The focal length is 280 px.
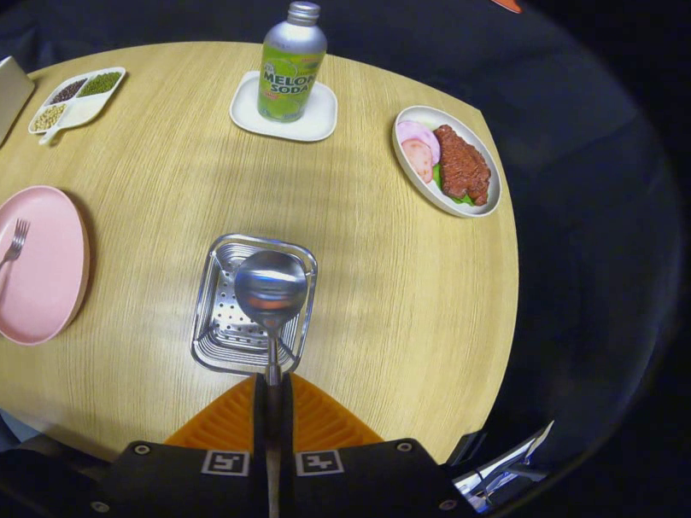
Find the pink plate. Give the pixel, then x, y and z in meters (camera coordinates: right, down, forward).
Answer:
(49,288), at (-0.319, 0.037, 0.176)

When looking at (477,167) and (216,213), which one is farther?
(477,167)

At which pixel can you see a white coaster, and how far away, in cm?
[321, 120], 33.0 cm

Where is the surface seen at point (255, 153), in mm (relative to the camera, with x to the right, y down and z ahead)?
(-99, -145, 297)

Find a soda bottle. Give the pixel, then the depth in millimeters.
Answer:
[290, 63], 200 millimeters

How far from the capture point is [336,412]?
9.9cm

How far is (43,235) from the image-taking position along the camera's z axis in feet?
0.58

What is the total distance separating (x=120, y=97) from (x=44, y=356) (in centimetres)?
43.8

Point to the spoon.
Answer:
(270, 292)

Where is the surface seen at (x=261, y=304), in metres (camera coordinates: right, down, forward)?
(-0.043, 0.027, 0.140)

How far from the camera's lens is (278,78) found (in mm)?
222

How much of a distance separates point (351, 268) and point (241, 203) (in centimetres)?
14.5

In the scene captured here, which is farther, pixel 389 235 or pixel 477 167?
pixel 477 167

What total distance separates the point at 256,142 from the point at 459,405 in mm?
492

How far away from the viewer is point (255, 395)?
108mm

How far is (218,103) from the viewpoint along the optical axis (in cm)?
29.4

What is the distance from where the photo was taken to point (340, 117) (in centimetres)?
34.6

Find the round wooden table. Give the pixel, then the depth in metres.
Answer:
(405, 303), 0.322 metres

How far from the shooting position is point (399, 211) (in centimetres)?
34.4

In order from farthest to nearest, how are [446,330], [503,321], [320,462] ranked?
[503,321], [446,330], [320,462]

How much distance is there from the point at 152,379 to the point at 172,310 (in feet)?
0.31

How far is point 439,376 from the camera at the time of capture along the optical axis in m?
0.33

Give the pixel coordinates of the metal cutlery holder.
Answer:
[219,334]
